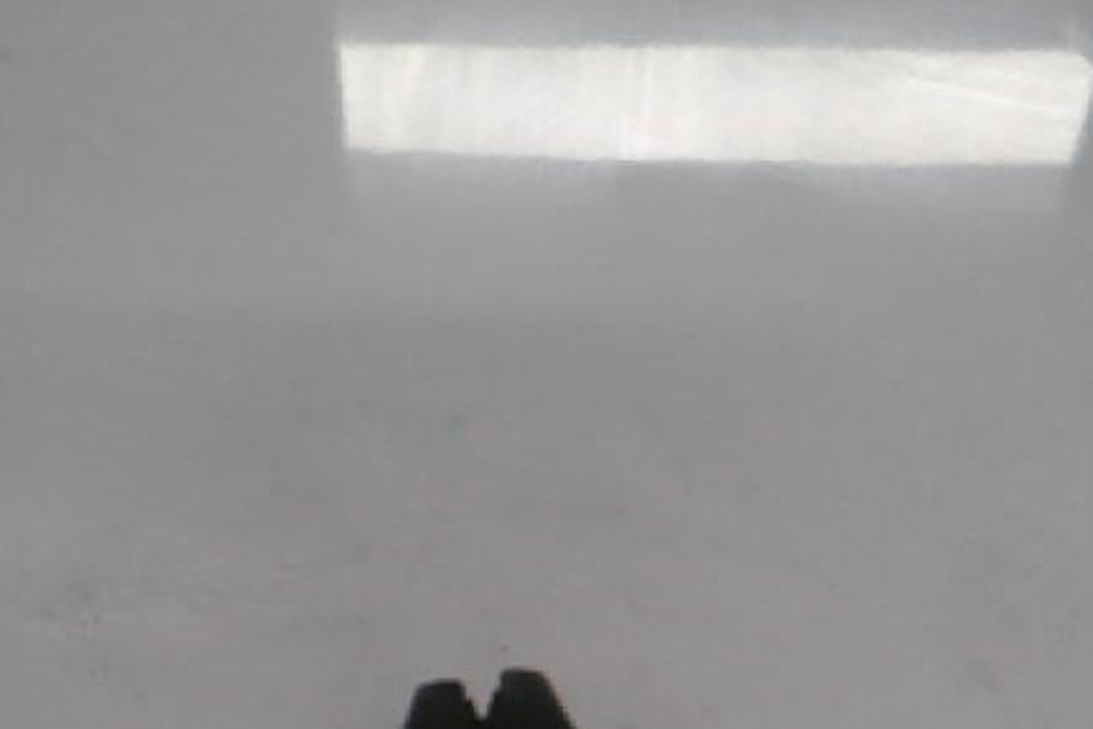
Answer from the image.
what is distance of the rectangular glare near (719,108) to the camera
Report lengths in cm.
roughly 16.6cm

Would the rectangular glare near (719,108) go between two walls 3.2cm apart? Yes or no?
yes

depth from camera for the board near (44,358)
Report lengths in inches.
roughly 6.8in

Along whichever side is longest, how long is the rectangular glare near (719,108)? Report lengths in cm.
roughly 9.8cm

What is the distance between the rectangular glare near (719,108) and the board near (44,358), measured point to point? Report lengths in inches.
roughly 3.8in

